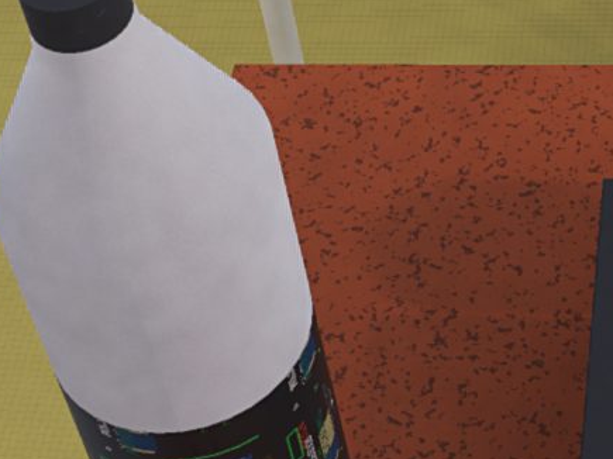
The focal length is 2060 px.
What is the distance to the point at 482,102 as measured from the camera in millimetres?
930

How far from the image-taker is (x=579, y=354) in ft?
2.734

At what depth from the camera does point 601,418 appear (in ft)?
2.321

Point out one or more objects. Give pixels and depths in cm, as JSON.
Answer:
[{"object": "bottle", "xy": [172, 293], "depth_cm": 59.6}]

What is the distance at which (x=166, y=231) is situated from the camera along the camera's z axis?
58.4cm

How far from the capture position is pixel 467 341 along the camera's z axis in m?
0.845

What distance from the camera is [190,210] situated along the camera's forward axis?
0.585 meters
